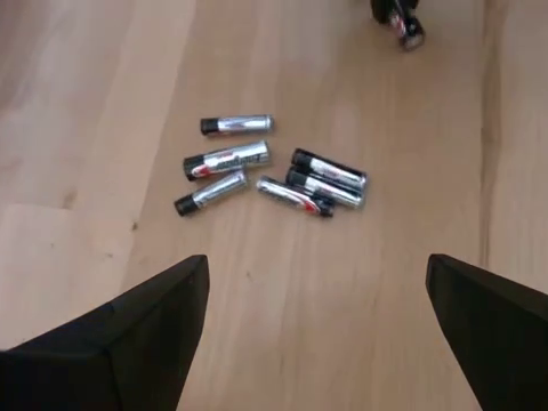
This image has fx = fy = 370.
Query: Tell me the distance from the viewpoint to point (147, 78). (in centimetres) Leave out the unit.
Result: 25.0
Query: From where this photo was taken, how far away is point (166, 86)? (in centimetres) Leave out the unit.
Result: 24.5
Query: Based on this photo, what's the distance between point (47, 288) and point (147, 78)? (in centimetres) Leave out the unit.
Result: 14.4
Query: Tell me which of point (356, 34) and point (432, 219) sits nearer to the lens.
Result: point (432, 219)
